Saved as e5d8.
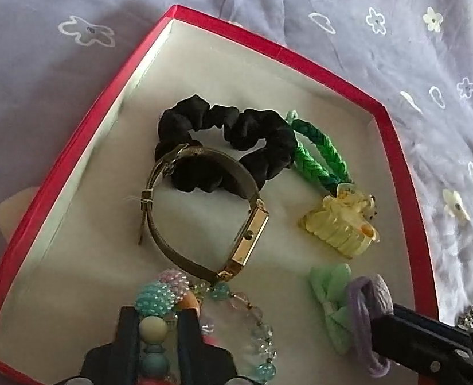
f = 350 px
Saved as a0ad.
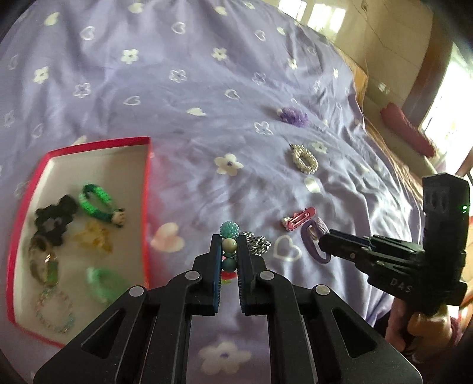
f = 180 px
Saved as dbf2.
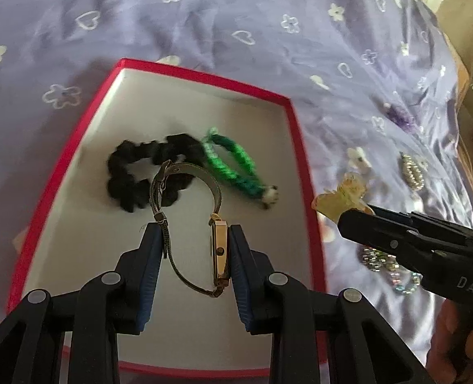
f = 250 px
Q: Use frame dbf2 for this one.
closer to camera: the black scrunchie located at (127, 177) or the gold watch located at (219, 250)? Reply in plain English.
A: The gold watch is the nearer one.
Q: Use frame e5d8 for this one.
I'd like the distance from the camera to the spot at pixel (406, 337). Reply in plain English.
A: 5.4 inches or so.
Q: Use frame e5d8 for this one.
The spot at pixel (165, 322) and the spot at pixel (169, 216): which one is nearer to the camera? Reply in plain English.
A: That's the spot at pixel (165, 322).
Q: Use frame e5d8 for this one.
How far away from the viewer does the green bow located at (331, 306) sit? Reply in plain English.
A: Estimated at 6.7 inches.
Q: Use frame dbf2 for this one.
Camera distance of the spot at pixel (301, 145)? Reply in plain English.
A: Looks like 10.1 inches.
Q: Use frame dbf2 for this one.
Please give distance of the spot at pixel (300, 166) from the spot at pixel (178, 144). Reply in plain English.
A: It comes to 4.9 inches.
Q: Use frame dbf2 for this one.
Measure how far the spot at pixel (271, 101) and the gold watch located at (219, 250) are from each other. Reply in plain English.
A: Roughly 9.3 inches in a straight line.
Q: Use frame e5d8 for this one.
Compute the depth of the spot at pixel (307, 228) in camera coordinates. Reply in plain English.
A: Around 7.8 inches.
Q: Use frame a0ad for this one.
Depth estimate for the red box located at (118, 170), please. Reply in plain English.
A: Somewhere near 9.3 inches.
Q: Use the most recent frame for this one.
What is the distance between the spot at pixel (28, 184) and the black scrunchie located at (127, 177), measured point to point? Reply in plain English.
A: Around 3.3 inches, point to point.
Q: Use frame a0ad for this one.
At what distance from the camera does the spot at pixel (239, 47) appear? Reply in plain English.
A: Approximately 15.5 inches.
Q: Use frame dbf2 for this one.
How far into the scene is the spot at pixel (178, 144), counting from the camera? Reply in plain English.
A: I'd estimate 8.2 inches.
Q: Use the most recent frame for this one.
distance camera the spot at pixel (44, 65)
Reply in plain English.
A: That's 7.9 inches.
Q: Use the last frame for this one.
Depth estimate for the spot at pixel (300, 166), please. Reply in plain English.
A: Maybe 10.0 inches.
